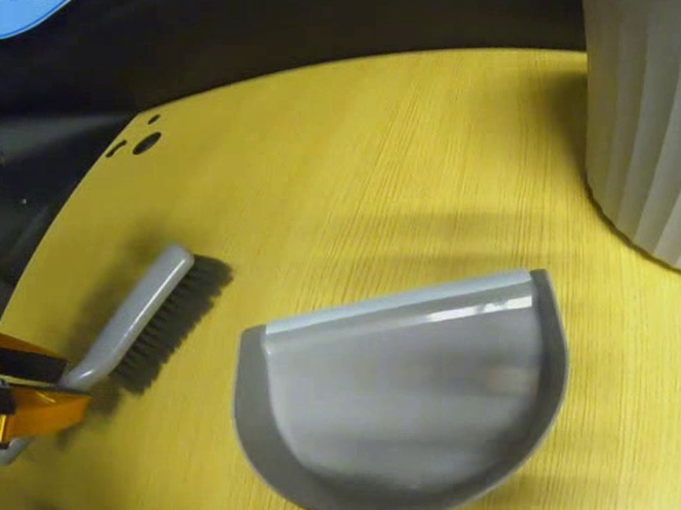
Okay, how far behind the grey dustpan at (x=405, y=396) does the broom at (x=137, y=322) sit in cm?
6.2 centimeters.
Give me the depth of pixel (x=91, y=431). Answer in cm.
33.9 centimeters.
Tell me if pixel (x=374, y=272) is nearer to the camera than 10 centimeters.
No.
What is the distance between the camera and pixel (x=647, y=156) in cm?
18.9 centimeters.
